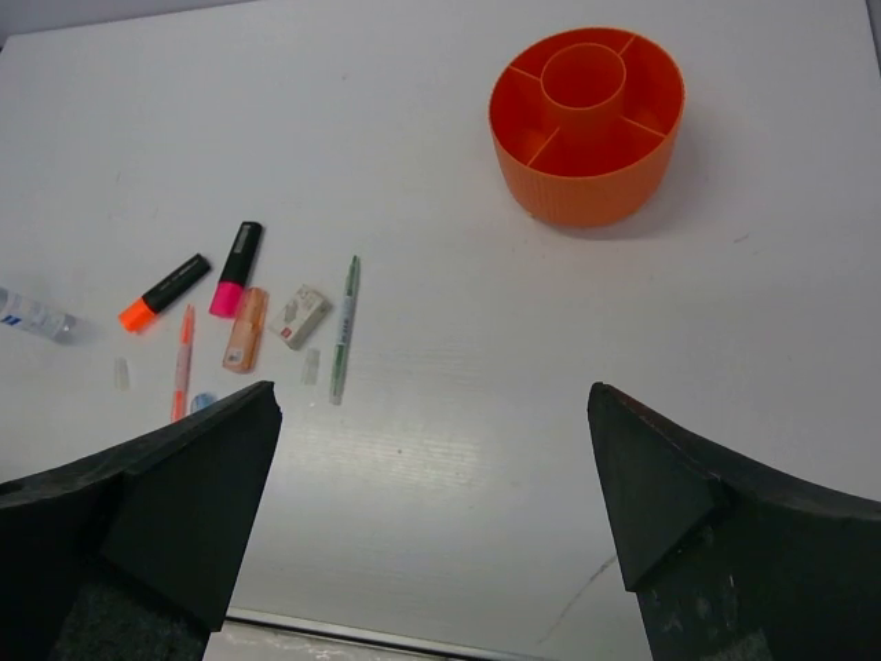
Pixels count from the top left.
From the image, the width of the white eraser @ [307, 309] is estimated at 0.03 m.
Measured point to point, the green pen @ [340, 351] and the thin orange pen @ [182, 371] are 0.17 m apart.
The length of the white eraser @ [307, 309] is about 0.05 m.
